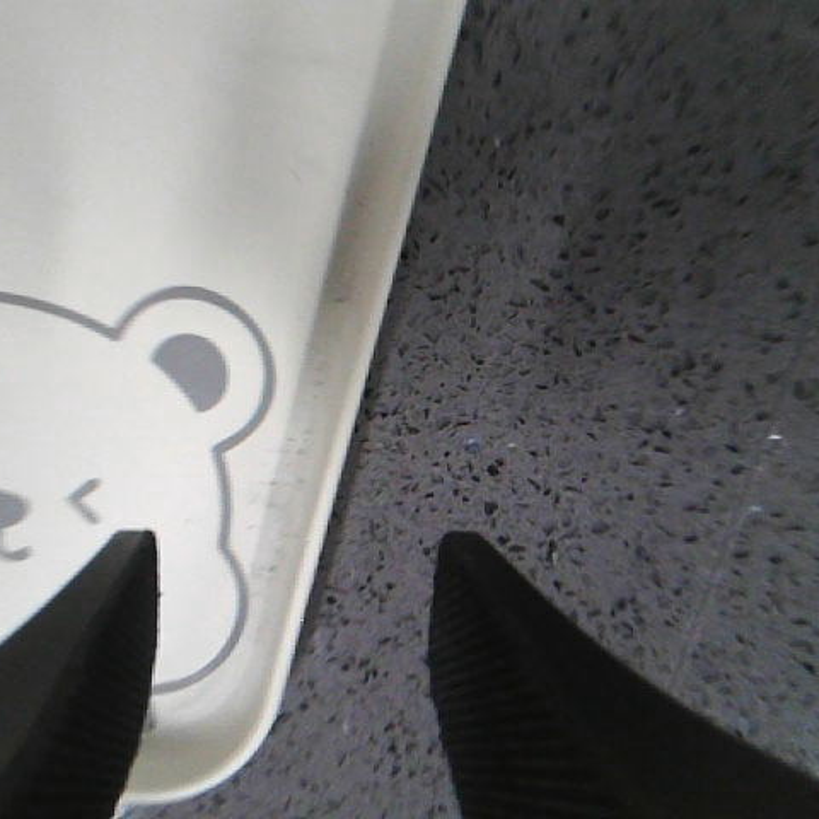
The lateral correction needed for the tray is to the left.
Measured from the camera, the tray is 18 cm away.
